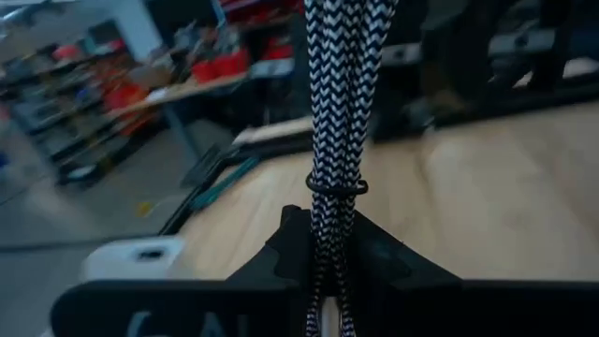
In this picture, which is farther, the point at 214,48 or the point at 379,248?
the point at 214,48

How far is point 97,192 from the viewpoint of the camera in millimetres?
3227

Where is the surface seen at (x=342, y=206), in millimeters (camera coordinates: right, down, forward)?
(11, 10, 83)

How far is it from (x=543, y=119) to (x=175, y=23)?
4135 millimetres

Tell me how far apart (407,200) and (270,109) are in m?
2.387

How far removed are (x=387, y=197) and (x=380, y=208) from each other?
0.079ft

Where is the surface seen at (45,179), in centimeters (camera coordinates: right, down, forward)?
(-309.1, 9.3, 361.4)

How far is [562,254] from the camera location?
0.273m

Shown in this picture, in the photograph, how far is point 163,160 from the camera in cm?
347.0

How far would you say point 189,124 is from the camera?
2974 millimetres

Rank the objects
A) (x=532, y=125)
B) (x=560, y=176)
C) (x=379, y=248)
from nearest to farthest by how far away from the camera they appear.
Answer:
(x=379, y=248) → (x=560, y=176) → (x=532, y=125)

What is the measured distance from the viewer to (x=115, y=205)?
9.196 feet

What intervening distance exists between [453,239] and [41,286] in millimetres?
2673

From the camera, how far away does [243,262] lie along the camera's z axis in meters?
0.388

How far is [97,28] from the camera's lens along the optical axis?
12.302ft

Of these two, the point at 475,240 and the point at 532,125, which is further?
the point at 532,125

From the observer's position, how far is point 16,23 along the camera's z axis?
128.12 inches

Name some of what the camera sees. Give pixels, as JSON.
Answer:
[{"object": "black-and-white cable", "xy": [339, 103]}]
